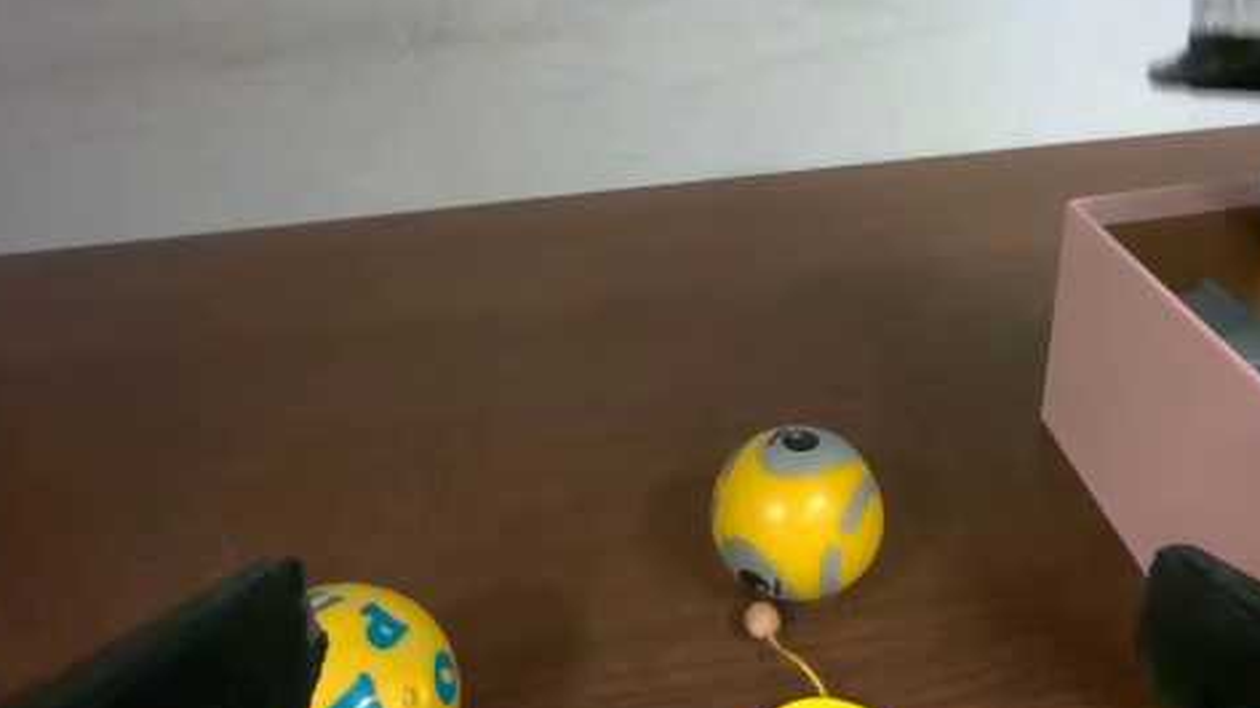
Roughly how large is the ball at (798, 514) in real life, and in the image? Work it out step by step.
Physical size ≈ 5.4 cm
Edges: (798, 428), (798, 599)
Size in pixels = 599 - 428 = 171 px
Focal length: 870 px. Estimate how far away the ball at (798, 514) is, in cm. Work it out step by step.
Distance from the camera = focal length × physical size / size in pixels = 870 × 5.4 / 171 = 27.5 cm
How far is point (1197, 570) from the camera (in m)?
0.09
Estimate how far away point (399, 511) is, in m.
0.36
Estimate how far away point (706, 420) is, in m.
0.39
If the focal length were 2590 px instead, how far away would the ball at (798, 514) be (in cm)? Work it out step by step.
Distance from the camera = focal length × physical size / size in pixels = 2590 × 5.4 / 171 = 81.8 cm
